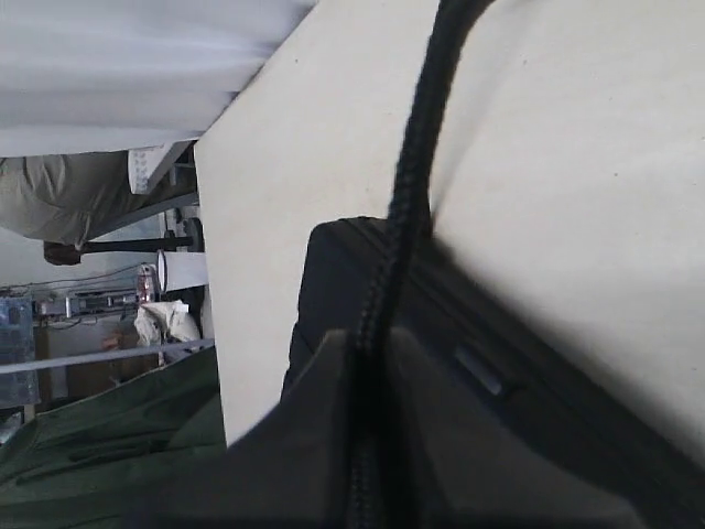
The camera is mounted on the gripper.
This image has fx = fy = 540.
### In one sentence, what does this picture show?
It shows a tilted close-up of a black case-like object on a pale surface, with a dark braided cord in front and a cluttered room to the left.

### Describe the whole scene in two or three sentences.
A black, box-like object lies on a pale, cream-coloured surface, with a dark braided cord running close in front of the camera. Pale fabric hangs at the upper left, and dark green fabric is at the lower left. Beyond the edge of the surface is a cluttered background with assorted items.

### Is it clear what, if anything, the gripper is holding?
No, it's too dark and blurry to tell

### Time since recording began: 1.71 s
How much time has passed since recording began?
1.71 s

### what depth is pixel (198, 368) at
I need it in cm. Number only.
102.3

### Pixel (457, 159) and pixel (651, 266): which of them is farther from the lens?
pixel (457, 159)

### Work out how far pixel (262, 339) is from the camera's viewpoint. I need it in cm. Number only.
56.0

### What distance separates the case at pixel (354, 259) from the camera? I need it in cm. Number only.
28.2

